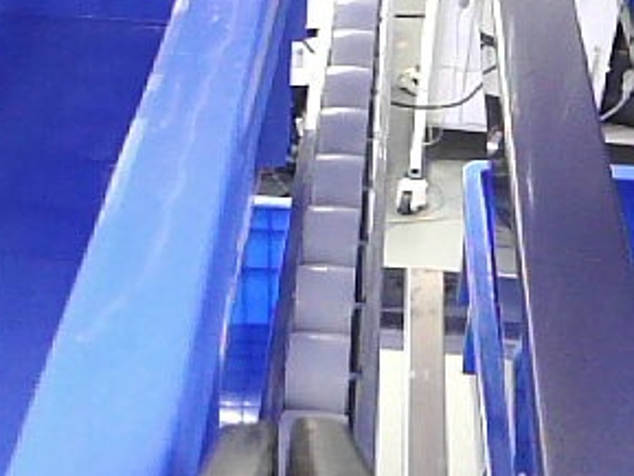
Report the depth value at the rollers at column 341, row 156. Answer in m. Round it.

0.47 m

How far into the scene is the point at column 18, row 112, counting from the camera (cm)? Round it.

46 cm

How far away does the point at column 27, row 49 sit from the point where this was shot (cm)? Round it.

50 cm

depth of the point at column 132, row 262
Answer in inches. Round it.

6 in

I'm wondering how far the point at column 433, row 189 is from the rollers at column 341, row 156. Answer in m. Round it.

1.42 m

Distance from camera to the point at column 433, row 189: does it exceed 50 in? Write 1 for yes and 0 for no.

1

